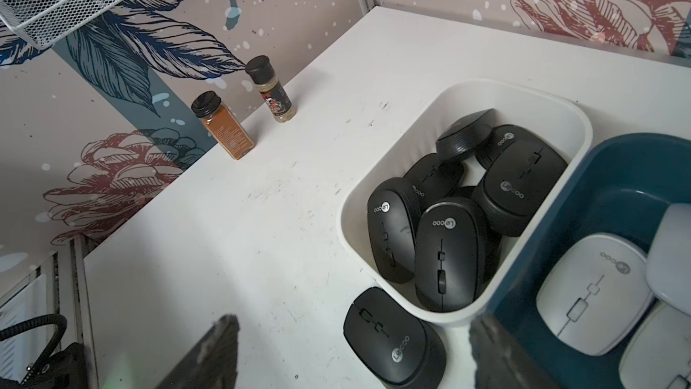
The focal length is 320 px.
[INFO] the white mice near x=594, y=296 length estimate: 91 millimetres
[INFO] farther target (the white mice near x=594, y=296, the blue bin): the blue bin
[INFO] measured distance the black mouse near x=397, y=346 to the blue bin near x=639, y=173: 258 millimetres
[INFO] depth of the black mouse near x=397, y=346: 268 millimetres
